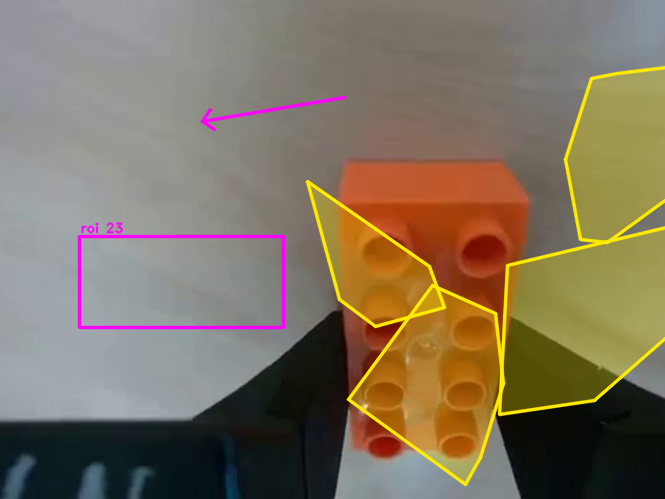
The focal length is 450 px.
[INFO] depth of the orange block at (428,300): 8.0cm
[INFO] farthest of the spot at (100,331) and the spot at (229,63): the spot at (100,331)
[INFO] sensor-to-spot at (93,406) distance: 12.7cm
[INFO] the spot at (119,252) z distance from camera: 10.1cm
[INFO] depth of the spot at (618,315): 9.2cm
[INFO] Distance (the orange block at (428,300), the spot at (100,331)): 8.1cm
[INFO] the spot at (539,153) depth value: 7.9cm
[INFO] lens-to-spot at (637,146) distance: 7.6cm
